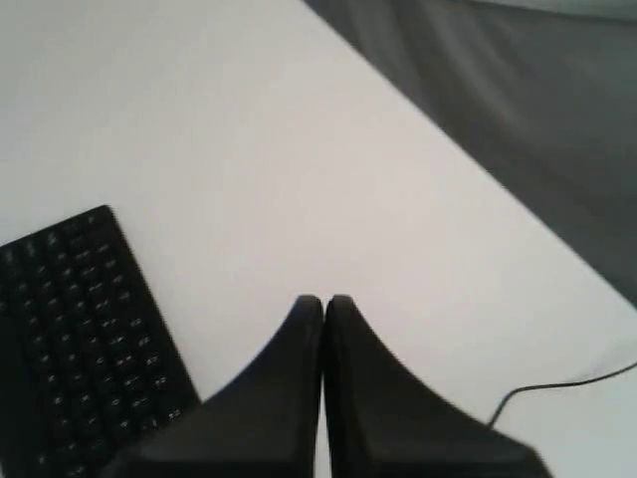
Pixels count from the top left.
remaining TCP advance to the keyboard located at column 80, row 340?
about 25.2 cm
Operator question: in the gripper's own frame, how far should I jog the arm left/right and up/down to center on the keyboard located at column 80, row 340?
left: 19.7 cm / down: 16.5 cm
